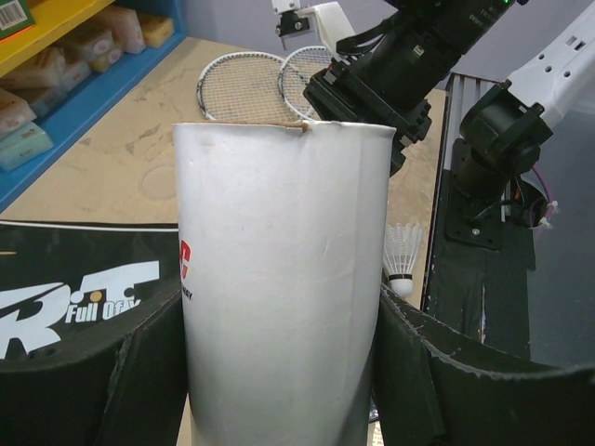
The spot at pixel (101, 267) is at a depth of 0.406 metres.
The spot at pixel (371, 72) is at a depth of 0.281 metres.
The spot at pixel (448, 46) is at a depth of 0.255 metres.
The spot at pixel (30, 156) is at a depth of 0.500 metres.
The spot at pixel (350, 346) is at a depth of 0.094 metres.
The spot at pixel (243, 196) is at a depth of 0.079 metres.
